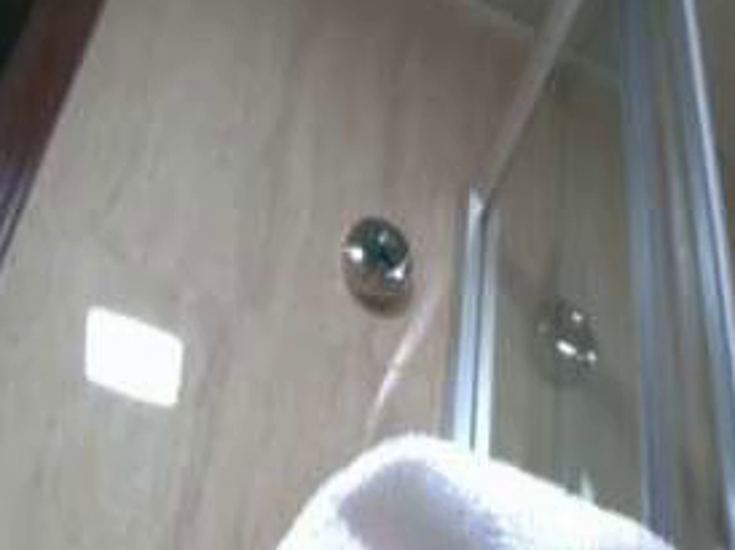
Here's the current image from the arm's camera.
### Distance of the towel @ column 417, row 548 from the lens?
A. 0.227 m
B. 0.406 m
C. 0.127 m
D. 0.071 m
A

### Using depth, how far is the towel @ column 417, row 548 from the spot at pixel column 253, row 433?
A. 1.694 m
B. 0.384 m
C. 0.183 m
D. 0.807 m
D

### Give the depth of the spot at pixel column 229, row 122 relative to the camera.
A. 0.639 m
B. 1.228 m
B

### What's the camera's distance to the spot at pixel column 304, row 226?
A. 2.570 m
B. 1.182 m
B

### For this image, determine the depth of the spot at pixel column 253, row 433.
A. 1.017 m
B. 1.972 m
A

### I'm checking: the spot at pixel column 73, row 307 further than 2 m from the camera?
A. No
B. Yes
A

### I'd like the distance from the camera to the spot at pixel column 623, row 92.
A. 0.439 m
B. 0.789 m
B

